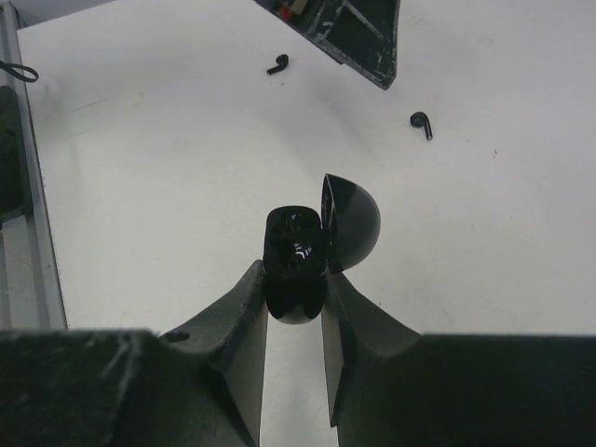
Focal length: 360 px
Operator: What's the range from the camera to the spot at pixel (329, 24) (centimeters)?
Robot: 19.2 centimetres
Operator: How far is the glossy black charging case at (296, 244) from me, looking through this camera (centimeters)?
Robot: 13.2 centimetres
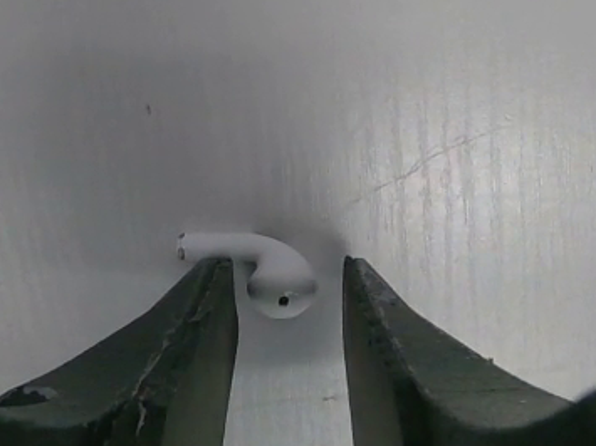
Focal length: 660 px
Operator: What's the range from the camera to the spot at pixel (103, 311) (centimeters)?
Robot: 15.2 centimetres
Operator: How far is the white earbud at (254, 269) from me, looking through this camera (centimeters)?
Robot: 15.2 centimetres
